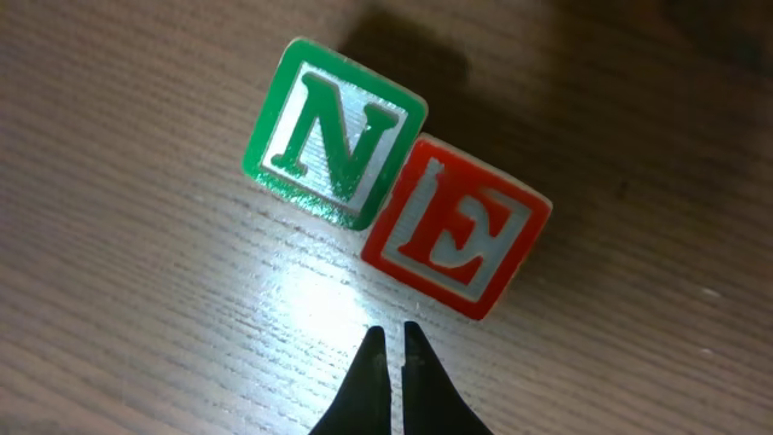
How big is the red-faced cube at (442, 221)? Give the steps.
Real size: about 2.9 cm
Opposite edges: (391, 195), (521, 262)
Apparent size = sqrt((521 - 391)^2 + (262 - 195)^2) = 146 px
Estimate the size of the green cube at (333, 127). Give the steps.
Real size: about 3.0 cm
Opposite edges: (296, 203), (363, 68)
Apparent size = sqrt((363 - 296)^2 + (203 - 68)^2) = 151 px
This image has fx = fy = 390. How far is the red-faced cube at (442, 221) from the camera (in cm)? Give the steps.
Depth = focal length * real size / apparent size = 390 * 2.9 / 146 = 7.7 cm
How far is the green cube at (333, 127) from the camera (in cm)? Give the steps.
Depth = focal length * real size / apparent size = 390 * 3.0 / 151 = 7.7 cm
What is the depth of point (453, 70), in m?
0.10
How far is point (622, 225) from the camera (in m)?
0.10
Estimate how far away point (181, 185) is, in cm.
11.5
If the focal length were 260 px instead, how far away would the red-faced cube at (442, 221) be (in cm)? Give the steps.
Depth = focal length * real size / apparent size = 260 * 2.9 / 146 = 5.2 cm
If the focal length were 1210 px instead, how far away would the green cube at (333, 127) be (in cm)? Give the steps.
Depth = focal length * real size / apparent size = 1210 * 3.0 / 151 = 24.0 cm
